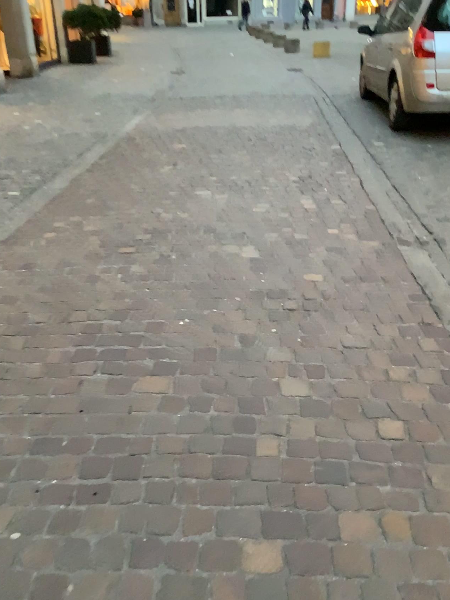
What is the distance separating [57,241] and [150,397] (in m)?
1.93

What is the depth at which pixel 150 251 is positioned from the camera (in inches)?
134

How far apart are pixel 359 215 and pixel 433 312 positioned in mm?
1436

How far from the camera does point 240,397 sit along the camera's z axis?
2.11m

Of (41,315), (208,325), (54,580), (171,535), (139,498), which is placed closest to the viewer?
(54,580)

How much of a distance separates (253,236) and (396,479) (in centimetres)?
212

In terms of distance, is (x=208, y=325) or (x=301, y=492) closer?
(x=301, y=492)

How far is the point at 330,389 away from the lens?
2.15 m

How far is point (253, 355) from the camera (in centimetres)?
237

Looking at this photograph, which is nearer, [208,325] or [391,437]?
[391,437]

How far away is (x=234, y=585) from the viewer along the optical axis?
1.41m

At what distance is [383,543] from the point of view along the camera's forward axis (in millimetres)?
1526

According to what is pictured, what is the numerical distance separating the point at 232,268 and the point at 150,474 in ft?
5.27

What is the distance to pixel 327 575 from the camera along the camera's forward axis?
144cm

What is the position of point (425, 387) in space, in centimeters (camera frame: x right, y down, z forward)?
(77, 34, 216)

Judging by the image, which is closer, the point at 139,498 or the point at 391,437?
the point at 139,498

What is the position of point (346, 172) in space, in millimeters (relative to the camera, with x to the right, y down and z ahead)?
(1078, -1134, 4951)

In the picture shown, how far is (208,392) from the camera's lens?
2144mm

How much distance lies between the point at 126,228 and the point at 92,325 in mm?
1334

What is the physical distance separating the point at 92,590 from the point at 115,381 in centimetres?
91

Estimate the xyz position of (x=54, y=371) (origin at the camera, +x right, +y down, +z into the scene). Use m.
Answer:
(-0.70, 0.29, 2.30)

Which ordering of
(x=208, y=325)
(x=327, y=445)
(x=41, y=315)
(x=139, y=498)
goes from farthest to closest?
(x=41, y=315)
(x=208, y=325)
(x=327, y=445)
(x=139, y=498)

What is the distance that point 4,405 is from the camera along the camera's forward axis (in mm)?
2111
